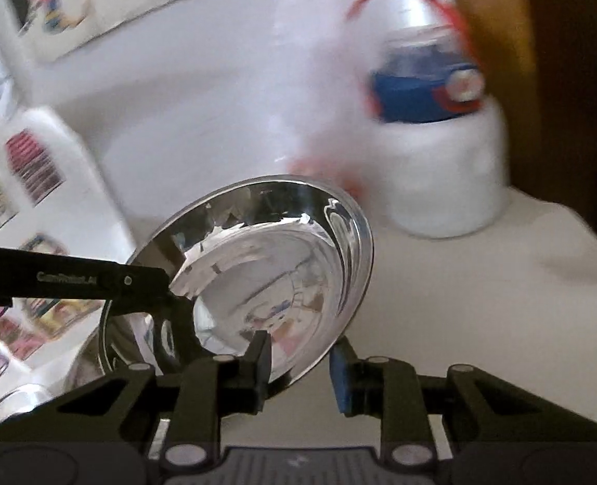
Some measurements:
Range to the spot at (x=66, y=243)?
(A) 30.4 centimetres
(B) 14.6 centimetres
A
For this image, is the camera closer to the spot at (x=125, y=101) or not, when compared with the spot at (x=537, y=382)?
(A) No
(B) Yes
A
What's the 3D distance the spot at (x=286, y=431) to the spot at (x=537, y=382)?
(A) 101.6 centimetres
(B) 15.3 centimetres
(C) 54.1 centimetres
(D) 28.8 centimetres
B
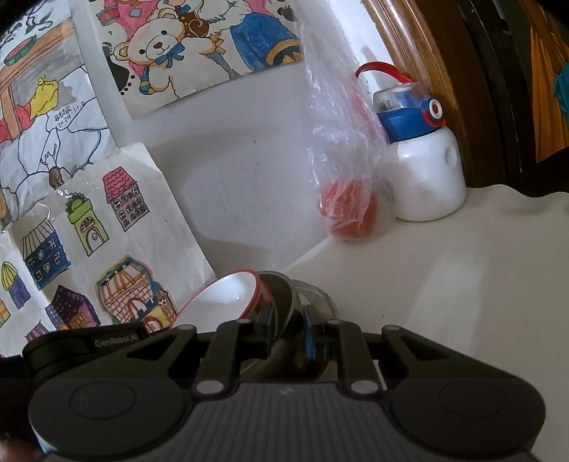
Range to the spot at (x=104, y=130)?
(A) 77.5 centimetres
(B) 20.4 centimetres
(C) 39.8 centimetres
B
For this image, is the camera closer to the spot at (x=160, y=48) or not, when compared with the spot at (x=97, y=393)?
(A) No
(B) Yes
A
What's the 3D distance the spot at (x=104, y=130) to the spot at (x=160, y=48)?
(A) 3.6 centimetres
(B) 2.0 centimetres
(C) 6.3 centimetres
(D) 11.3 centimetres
D
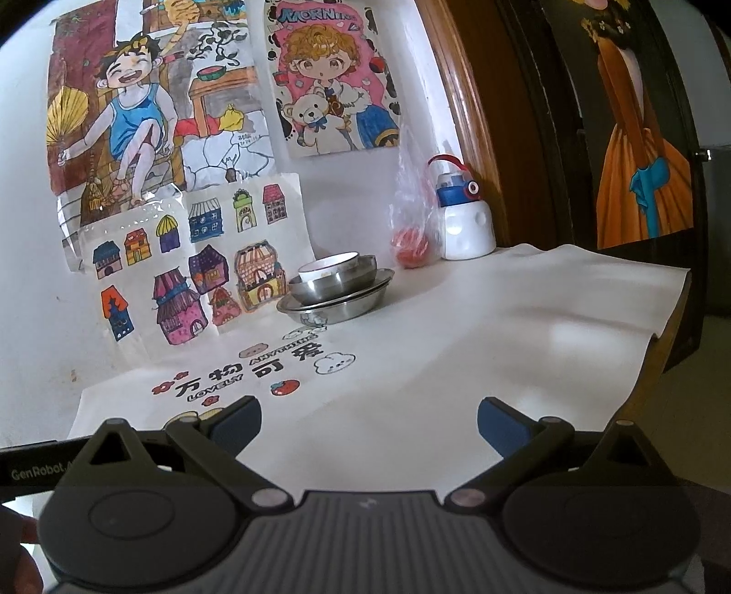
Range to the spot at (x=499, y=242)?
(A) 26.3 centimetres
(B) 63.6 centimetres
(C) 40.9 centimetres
B
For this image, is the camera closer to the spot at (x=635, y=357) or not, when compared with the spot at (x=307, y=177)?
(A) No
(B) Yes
B
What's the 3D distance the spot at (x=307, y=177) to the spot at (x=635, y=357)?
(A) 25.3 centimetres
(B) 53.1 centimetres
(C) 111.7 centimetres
B
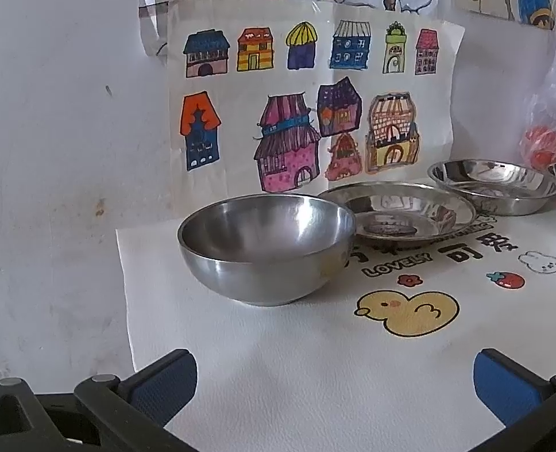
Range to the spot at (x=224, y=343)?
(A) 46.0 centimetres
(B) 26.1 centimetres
B
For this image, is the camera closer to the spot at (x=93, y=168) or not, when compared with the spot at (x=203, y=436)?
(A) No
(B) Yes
A
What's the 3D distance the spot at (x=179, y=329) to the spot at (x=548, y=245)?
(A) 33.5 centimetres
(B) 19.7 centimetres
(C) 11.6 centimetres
A
